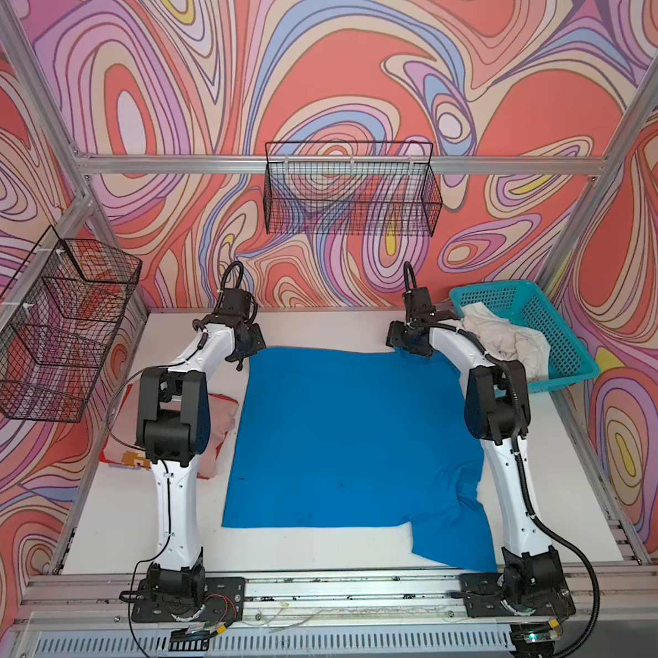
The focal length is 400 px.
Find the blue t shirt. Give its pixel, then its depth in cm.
(388, 438), 96.3 cm
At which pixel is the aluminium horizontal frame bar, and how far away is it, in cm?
(264, 165), 89.3 cm
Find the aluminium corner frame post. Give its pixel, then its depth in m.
(107, 224), 1.030 m
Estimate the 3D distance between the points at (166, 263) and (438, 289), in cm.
79.2
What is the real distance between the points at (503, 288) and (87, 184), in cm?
112.2
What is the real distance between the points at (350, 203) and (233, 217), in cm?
30.5
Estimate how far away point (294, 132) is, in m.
0.90
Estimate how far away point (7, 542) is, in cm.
72.7
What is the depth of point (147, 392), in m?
0.59
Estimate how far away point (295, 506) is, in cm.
85.1
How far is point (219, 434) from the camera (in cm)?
93.2
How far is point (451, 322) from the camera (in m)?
0.84
